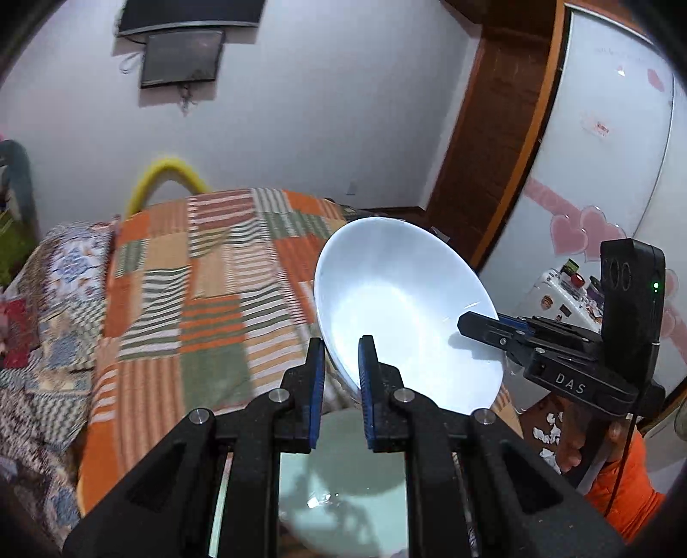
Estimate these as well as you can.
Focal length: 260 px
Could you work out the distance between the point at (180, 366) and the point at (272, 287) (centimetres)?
The distance is about 22.4 centimetres.
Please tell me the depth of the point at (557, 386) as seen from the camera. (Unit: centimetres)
It's about 9.8 centimetres away.
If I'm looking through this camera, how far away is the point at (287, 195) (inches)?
31.7 inches or so.
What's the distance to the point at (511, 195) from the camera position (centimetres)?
111.0 centimetres or so.
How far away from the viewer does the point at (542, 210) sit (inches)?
That's 39.9 inches.
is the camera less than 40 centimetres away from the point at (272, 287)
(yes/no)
No.
